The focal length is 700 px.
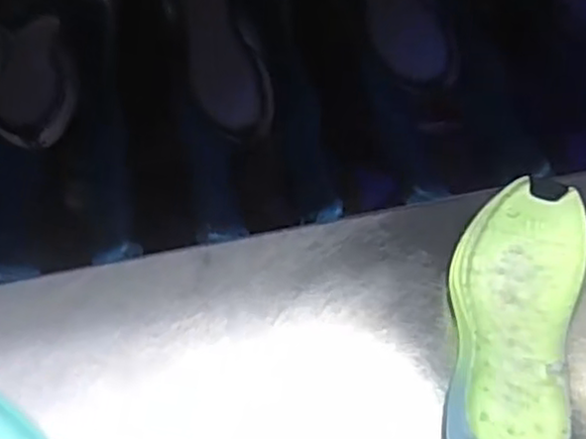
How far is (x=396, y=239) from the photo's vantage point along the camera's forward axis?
55.9 cm

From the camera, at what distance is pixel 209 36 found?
68.8 centimetres

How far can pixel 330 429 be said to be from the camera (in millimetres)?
503

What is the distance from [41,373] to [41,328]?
0.036 metres

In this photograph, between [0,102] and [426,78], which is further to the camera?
[426,78]

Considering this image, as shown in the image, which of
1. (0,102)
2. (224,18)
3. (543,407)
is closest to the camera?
(543,407)

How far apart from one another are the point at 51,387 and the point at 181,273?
129 millimetres

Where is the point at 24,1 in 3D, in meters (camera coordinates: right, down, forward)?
(-0.295, -0.240, 0.745)

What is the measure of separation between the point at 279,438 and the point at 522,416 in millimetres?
165

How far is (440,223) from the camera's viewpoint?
564mm

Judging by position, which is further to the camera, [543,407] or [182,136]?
[182,136]

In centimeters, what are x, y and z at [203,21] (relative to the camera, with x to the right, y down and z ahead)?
(-8.9, -19.8, 68.9)

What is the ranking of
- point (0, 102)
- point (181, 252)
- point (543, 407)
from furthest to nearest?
point (0, 102), point (181, 252), point (543, 407)

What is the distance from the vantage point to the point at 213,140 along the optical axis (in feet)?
2.184

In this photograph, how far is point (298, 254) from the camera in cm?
55.4

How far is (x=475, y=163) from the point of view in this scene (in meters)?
0.679

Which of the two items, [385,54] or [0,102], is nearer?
[0,102]

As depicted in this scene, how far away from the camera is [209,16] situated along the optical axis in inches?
27.06

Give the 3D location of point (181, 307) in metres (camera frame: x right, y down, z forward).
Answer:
(-0.085, 0.068, 0.531)

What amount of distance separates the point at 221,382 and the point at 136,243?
0.542 feet

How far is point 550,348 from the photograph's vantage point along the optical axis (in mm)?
495

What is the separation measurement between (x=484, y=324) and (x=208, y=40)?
382 millimetres

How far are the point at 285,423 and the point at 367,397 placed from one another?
0.205ft
